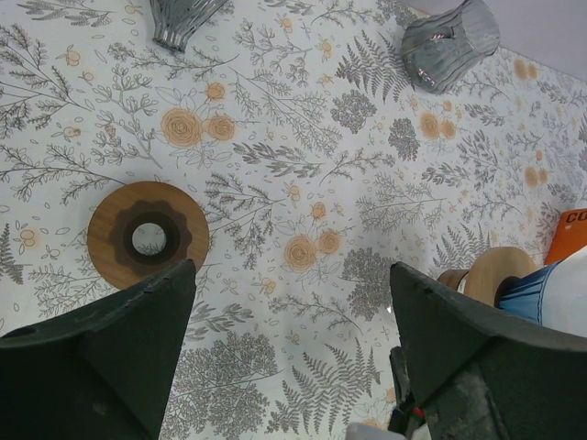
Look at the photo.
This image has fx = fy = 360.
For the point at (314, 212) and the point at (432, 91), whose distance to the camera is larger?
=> the point at (432, 91)
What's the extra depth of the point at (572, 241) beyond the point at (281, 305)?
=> 23.2 cm
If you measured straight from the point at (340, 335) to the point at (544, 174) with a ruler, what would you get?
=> 53.0 cm
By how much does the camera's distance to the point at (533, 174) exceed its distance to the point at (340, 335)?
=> 22.5 cm
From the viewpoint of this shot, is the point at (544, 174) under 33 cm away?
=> no
